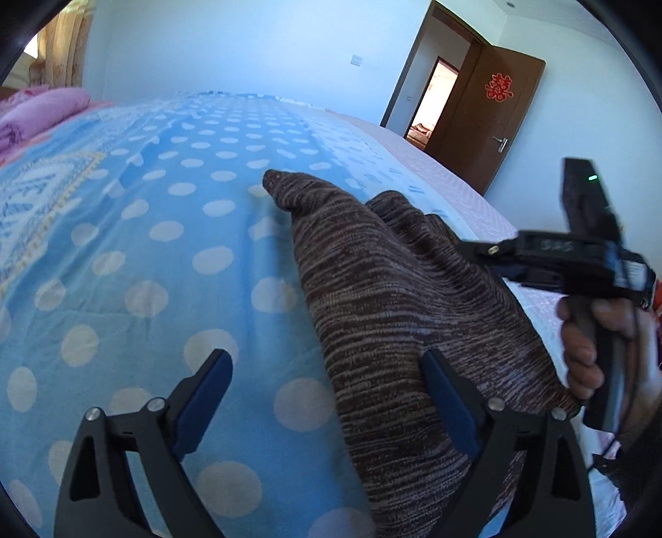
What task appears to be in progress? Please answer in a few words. Handling or folding clothing.
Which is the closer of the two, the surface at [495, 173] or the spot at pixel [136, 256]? spot at pixel [136, 256]
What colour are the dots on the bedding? The dots on the bedding are white.
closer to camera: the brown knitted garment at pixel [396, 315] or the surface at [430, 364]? surface at [430, 364]
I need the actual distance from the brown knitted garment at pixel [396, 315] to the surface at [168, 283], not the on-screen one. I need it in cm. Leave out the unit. 14.2
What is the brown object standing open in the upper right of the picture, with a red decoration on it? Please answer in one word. Door
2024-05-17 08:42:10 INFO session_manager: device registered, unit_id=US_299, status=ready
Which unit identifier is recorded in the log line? The unit identifier recorded in the log line is US_299.
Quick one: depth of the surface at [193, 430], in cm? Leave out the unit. 6.6
